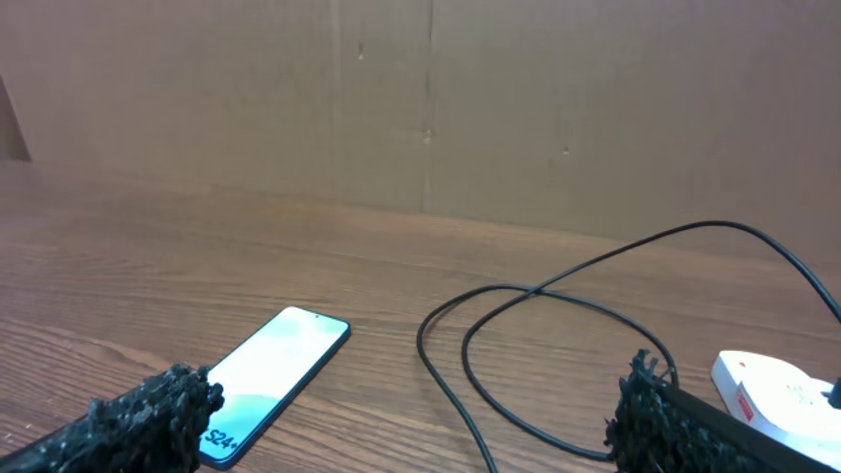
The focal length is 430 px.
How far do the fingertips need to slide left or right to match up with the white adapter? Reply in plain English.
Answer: Maybe 22.7 centimetres right.
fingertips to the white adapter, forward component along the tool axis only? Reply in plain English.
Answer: Approximately 13.0 centimetres.
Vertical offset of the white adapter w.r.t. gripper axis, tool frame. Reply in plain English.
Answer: Target offset 13.5 centimetres down.
